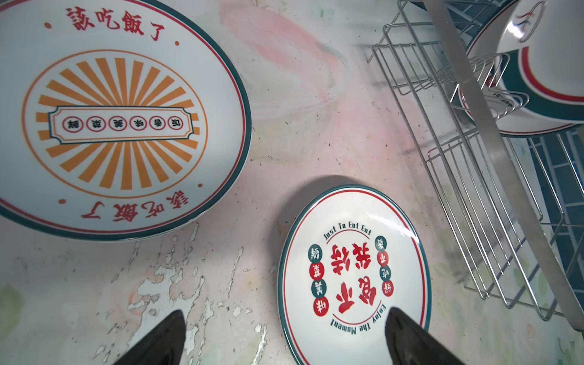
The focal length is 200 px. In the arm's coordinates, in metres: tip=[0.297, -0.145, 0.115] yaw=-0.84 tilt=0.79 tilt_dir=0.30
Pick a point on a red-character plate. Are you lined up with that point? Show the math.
Red-character plate: at (353, 265)
Spot straight below the gripper: (236, 285)
Offset right in the image: about 0.132 m
Offset up in the image: about 0.014 m
Image right, in the arm's axes = (cos(yaw), sin(yaw)) = (cos(-0.84), sin(-0.84)) = (0.667, -0.745)
Image up, in the arm's axes = (-sin(yaw), cos(yaw)) = (0.745, 0.667)
Move = offset right * image right + offset up * image up = 0.132 * (0.667, -0.745) + 0.014 * (0.745, 0.667) = (0.098, -0.089) m
Goal = tip + move = (0.297, -0.145) + (0.098, -0.089) = (0.395, -0.234) m
Distance to move = sqrt(0.098^2 + (-0.089)^2) = 0.132 m
Lined up (within 0.02 m)? 0.132 >= 0.02, so no
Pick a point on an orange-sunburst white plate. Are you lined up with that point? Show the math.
Orange-sunburst white plate: at (126, 122)
Spot straight below the gripper: (236, 285)
Offset right in the image: about -0.094 m
Offset up in the image: about 0.117 m
Image right, in the arm's axes = (cos(yaw), sin(yaw)) = (cos(-0.84), sin(-0.84)) = (0.667, -0.745)
Image up, in the arm's axes = (-sin(yaw), cos(yaw)) = (0.745, 0.667)
Move = offset right * image right + offset up * image up = -0.094 * (0.667, -0.745) + 0.117 * (0.745, 0.667) = (0.024, 0.148) m
Goal = tip + move = (0.297, -0.145) + (0.024, 0.148) = (0.321, 0.003) m
Distance to move = sqrt(0.024^2 + 0.148^2) = 0.150 m
Lined up (within 0.02 m)? 0.150 >= 0.02, so no
